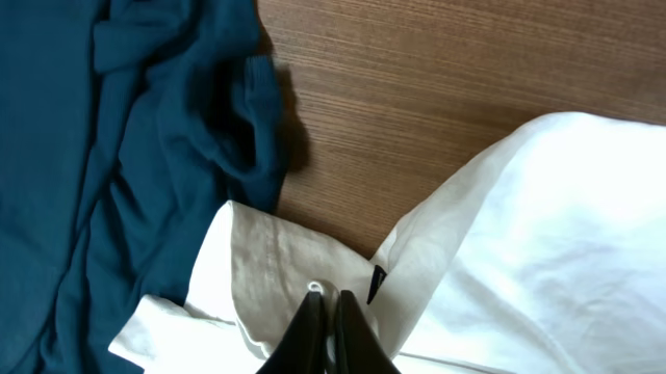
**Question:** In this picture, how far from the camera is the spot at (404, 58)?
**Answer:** ~212 mm.

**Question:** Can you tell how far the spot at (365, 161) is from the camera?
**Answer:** ~223 mm.

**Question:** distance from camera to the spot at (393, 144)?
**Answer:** ~220 mm.

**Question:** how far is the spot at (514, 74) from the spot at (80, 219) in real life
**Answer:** ~295 mm.

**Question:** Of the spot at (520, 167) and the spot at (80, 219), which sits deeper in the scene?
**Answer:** The spot at (80, 219).

